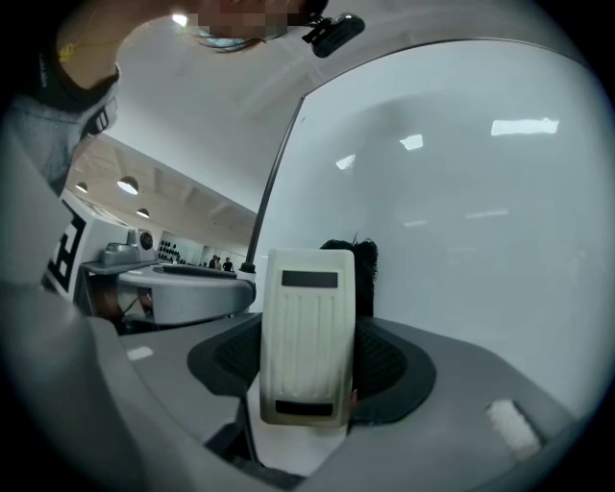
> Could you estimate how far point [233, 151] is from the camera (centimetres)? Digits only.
190.5
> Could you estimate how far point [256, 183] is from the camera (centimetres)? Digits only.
239.0
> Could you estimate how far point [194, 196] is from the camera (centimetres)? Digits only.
312.8
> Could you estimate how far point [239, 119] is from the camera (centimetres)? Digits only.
173.7
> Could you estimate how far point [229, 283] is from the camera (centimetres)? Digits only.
9.7
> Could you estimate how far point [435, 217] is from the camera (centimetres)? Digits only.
8.5
